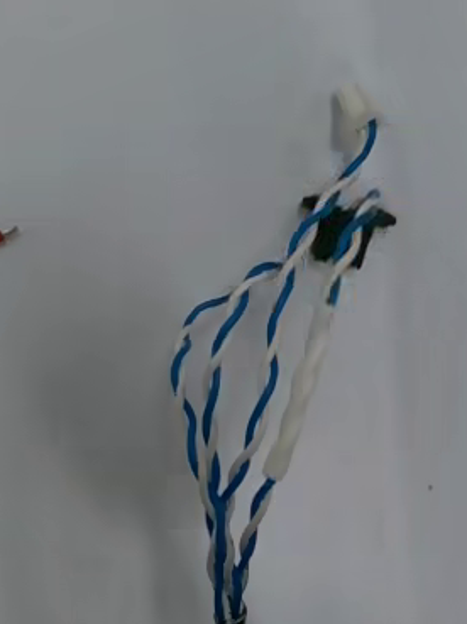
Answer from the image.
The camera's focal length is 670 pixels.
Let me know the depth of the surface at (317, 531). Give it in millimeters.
Maybe 129 millimeters.
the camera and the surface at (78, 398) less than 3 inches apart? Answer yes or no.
no
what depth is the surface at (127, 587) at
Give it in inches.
Roughly 5.1 inches from the viewpoint.
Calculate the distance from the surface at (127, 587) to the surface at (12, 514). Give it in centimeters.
Straight line: 2.7 centimeters.
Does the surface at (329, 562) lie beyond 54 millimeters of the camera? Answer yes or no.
yes
